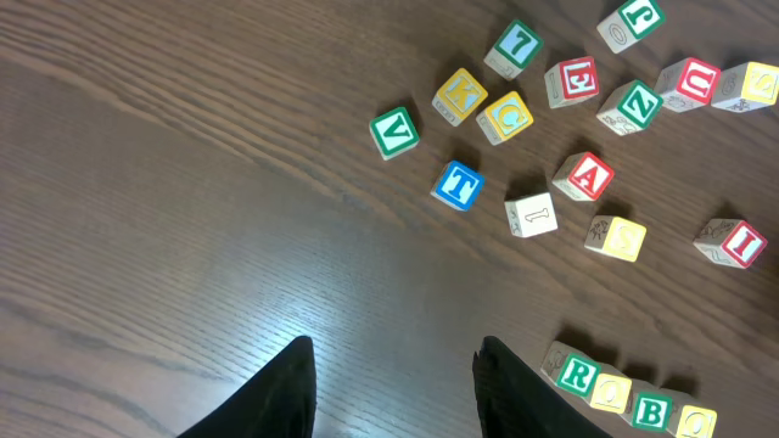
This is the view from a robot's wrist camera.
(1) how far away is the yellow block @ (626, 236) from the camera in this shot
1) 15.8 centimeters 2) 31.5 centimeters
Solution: 2
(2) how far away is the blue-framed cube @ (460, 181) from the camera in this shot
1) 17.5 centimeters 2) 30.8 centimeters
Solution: 2
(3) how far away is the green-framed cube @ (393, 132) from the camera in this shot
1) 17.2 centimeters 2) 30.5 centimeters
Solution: 2
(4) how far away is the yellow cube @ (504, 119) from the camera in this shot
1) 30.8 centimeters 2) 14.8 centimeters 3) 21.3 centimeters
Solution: 1
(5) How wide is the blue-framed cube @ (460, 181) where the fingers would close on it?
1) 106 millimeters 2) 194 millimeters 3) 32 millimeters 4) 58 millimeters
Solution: 3
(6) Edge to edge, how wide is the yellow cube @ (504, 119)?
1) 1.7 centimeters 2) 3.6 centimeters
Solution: 2
